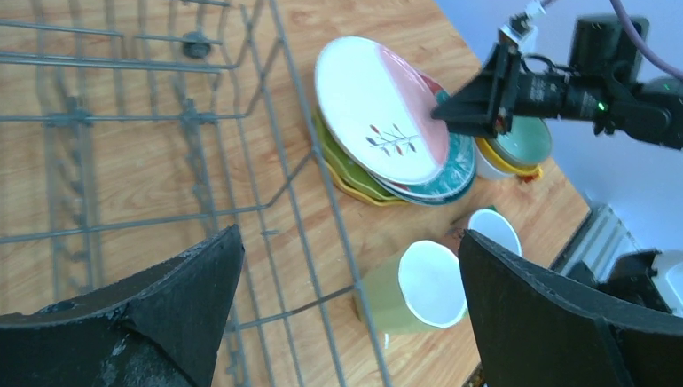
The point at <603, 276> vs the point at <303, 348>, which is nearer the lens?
The point at <303, 348> is in front.
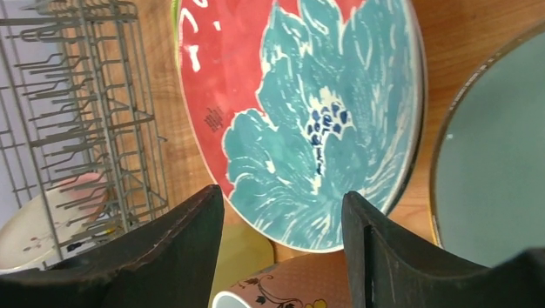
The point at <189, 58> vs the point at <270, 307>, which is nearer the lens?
The point at <270, 307> is in front.
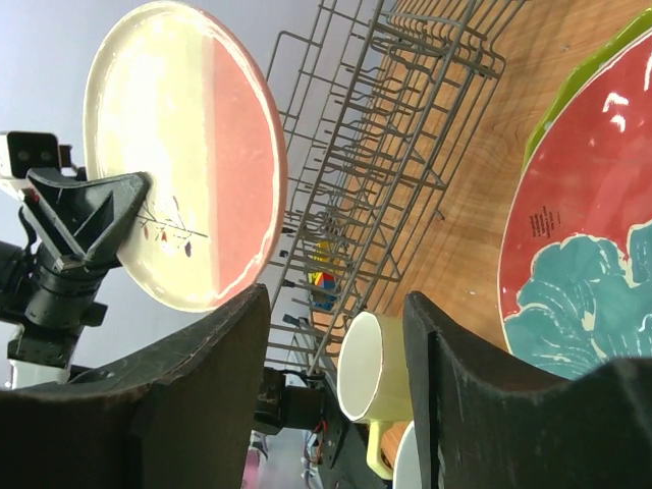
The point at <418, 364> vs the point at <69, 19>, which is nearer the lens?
The point at <418, 364> is in front.
